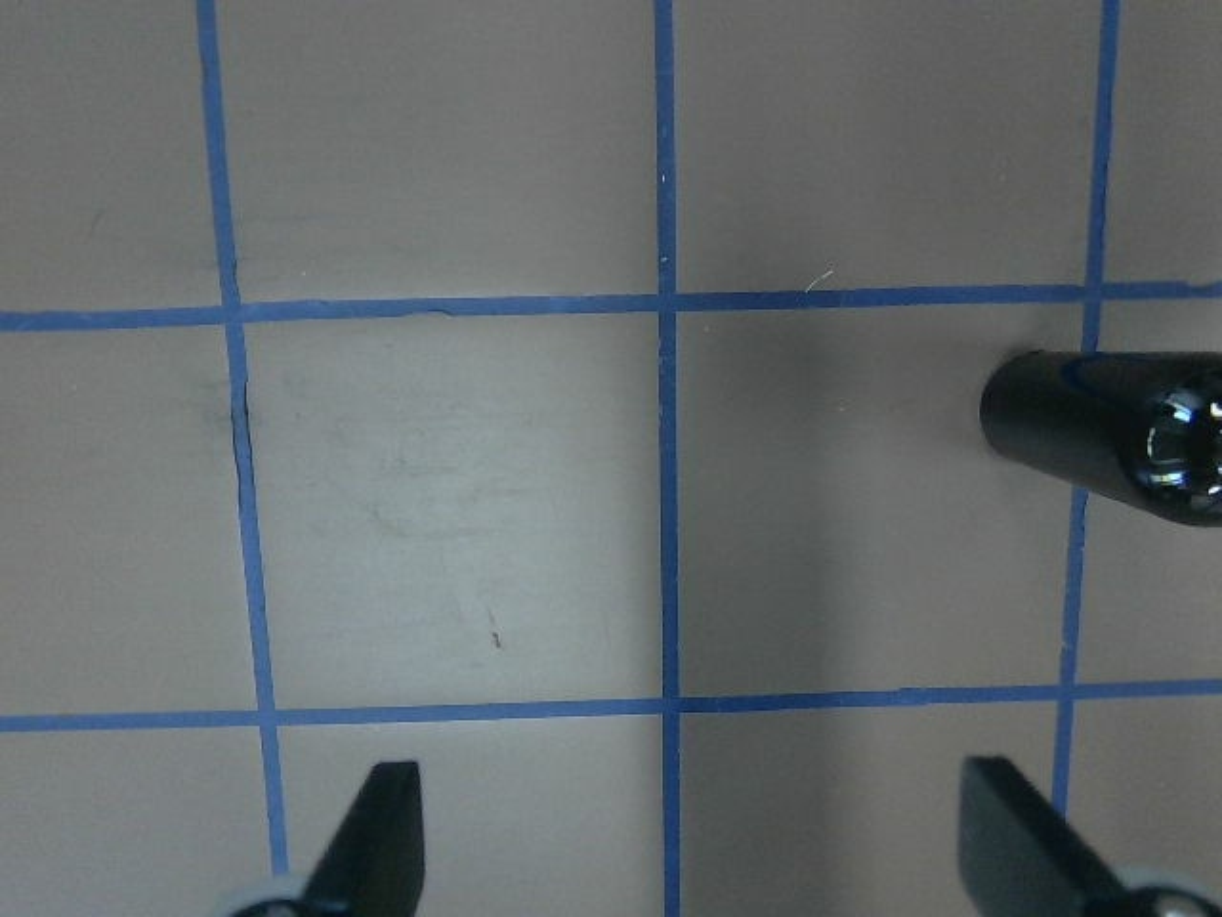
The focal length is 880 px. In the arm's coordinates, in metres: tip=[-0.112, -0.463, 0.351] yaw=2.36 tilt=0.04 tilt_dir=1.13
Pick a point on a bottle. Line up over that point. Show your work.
Bottle: pixel (1127, 425)
Going straight down, the gripper lands at: (629, 474)
Offset right in the image ≈ 0.200 m
Offset up in the image ≈ 0.040 m
Image right, in the arm's axes = (cos(yaw), sin(yaw)) = (cos(2.36), sin(2.36)) = (-0.710, 0.704)
Image up, in the arm's axes = (-sin(yaw), cos(yaw)) = (-0.704, -0.710)
Move = offset right * image right + offset up * image up = 0.200 * (-0.710, 0.704) + 0.040 * (-0.704, -0.710) = (-0.170, 0.112) m
Target = tip + move = (-0.112, -0.463) + (-0.170, 0.112) = (-0.282, -0.351) m
Distance to move = sqrt((-0.170)^2 + 0.112^2) = 0.204 m
Already lined up (within 0.02 m)? 0.204 >= 0.02, so no
